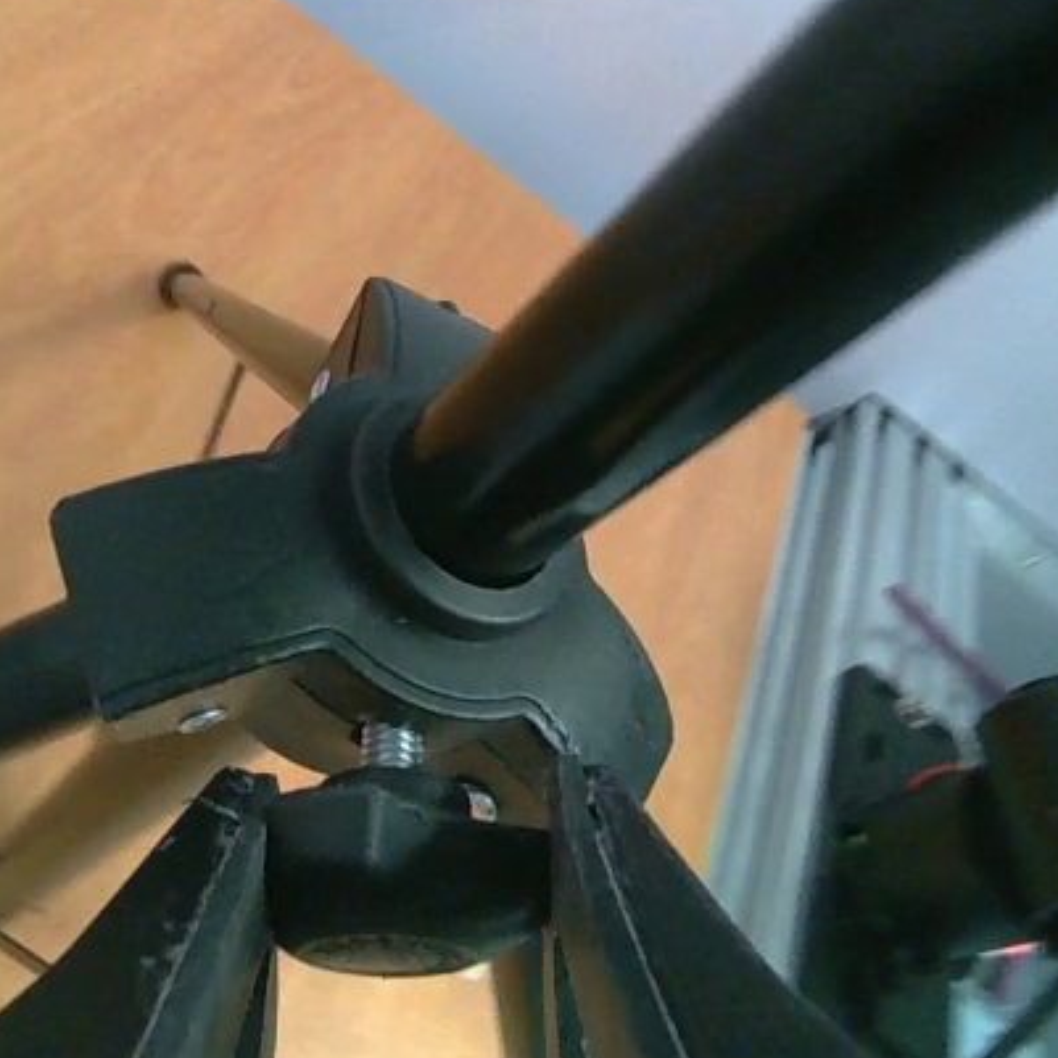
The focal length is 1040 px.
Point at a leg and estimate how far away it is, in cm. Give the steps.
Position in the image: (125, 790)
Edges: (69, 775), (125, 846)
Apparent size = sqrt((125 - 69)**2 + (846 - 775)**2) = 90 px
Real size ~ 1.8 cm
Distance from the camera = focal length * real size / apparent size = 1040 * 1.8 / 90 = 20.8 cm
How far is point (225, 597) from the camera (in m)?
0.096
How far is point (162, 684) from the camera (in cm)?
9.2
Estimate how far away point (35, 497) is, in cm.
34.6
